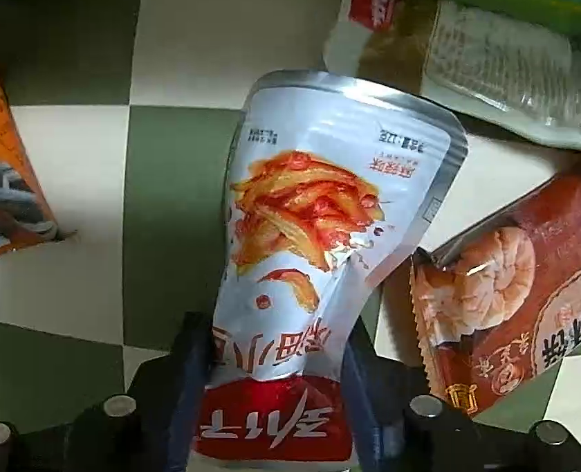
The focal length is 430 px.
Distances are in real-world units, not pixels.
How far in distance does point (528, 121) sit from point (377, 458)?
0.326ft

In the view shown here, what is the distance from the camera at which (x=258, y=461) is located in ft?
0.347

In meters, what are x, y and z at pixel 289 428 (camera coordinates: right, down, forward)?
(0.000, 0.051, 0.104)

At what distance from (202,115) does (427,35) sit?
6.7 centimetres

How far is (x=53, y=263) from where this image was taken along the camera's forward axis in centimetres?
11.8

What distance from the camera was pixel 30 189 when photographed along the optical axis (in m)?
0.109

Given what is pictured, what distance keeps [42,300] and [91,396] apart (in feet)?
0.120

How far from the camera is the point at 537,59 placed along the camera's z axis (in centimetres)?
10.6

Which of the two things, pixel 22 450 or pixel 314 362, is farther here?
pixel 314 362

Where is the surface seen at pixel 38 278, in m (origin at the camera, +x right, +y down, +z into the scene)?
(-0.080, 0.014, 0.118)

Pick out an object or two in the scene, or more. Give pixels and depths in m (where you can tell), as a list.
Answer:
- white pouch (316, 202)
- shrimp-picture packet (523, 292): 0.118 m
- pale wrapped packet (517, 70): 0.106 m

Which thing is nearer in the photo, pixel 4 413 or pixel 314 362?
pixel 314 362

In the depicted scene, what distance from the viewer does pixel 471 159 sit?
0.389ft

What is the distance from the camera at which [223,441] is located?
0.342 feet

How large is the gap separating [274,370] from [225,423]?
2.1 cm

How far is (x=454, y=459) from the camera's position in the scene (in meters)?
0.064

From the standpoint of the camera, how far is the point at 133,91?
11.0 cm
